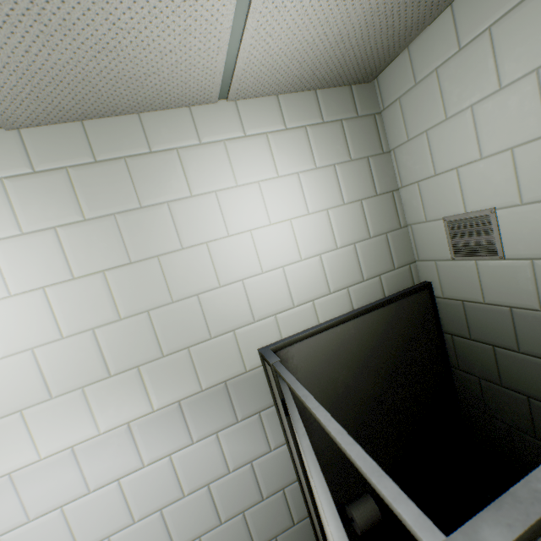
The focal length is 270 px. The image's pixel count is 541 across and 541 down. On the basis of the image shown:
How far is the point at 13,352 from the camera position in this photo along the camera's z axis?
3.94 ft

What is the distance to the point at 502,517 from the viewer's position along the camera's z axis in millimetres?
447

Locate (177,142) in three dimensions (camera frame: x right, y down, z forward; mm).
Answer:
(-477, -654, 1381)

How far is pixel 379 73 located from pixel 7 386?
2.52 metres

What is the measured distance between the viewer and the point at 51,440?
1249 millimetres

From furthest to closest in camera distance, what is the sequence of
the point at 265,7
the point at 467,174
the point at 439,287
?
1. the point at 439,287
2. the point at 467,174
3. the point at 265,7

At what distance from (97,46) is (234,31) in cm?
48

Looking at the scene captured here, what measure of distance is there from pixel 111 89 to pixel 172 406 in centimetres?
148

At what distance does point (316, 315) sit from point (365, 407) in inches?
24.6

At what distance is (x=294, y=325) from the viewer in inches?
62.7

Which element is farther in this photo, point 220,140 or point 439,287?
point 439,287

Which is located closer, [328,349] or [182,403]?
[182,403]

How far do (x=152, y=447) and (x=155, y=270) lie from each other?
90 centimetres

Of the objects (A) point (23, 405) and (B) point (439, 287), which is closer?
(A) point (23, 405)

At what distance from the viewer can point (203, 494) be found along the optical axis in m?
1.46

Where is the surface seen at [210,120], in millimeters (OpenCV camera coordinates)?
(-319, -791, 1426)

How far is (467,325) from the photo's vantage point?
1626 millimetres

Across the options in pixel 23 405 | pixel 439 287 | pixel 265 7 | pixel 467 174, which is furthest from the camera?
pixel 439 287

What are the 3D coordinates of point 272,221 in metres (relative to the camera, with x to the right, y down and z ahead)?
(0.01, -0.28, 1.54)

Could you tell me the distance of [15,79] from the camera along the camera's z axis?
36.7 inches

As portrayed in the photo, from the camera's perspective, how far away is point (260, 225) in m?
1.52

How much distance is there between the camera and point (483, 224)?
1.36 m

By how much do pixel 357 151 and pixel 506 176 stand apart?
0.77 m
